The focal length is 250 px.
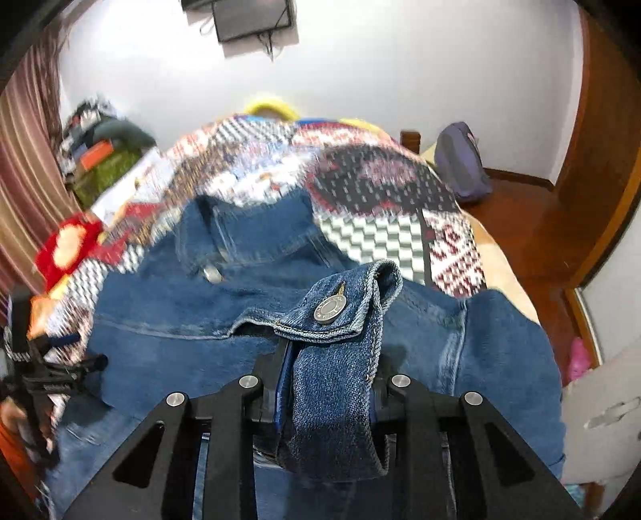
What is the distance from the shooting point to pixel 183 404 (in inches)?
2.38

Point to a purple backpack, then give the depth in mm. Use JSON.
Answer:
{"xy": [460, 164], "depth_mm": 1106}

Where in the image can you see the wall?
(113, 77)

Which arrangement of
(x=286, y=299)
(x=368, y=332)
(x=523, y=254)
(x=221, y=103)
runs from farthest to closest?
(x=221, y=103) → (x=523, y=254) → (x=286, y=299) → (x=368, y=332)

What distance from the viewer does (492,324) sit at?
0.497 ft

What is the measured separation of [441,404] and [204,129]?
82.2 centimetres

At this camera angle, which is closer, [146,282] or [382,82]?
[146,282]

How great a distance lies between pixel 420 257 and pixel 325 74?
1260mm

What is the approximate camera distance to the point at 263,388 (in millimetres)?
75

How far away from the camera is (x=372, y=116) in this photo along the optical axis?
1.183m

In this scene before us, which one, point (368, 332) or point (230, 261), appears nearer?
point (368, 332)

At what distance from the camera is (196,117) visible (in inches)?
45.83

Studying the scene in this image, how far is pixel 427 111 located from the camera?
1.105 m

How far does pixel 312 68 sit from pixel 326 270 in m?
1.277

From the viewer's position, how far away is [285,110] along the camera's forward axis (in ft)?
3.806

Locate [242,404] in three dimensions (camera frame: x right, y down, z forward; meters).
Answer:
(-0.026, 0.043, 0.066)

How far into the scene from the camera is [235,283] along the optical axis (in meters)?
0.251

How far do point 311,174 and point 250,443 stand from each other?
385 mm

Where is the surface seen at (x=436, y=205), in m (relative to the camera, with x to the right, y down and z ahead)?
(0.168, -0.093, 0.329)
